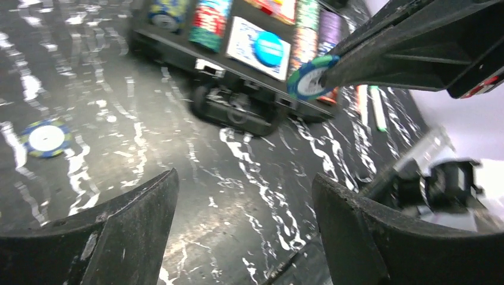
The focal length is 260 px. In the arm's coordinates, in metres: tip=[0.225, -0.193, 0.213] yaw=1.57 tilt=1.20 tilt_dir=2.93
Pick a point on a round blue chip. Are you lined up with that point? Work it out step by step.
Round blue chip: pixel (268, 47)
Spot straight below the gripper: (167, 196)
Offset right in the image ≈ 0.101 m
Offset up in the image ≈ 0.198 m
Image right, in the arm's axes = (cos(yaw), sin(yaw)) = (cos(1.57), sin(1.57)) = (0.001, 1.000)
Image up, in the arm's axes = (-sin(yaw), cos(yaw)) = (-1.000, 0.001)
Move = offset right * image right + offset up * image up = 0.101 * (0.001, 1.000) + 0.198 * (-1.000, 0.001) = (-0.198, 0.101) m
Target = tip + move = (0.225, -0.193) + (-0.198, 0.101) = (0.027, -0.092) m
Length of the move = sqrt((-0.198)^2 + 0.101^2) = 0.222 m
Lined up (within 0.02 m)? 0.222 >= 0.02, so no
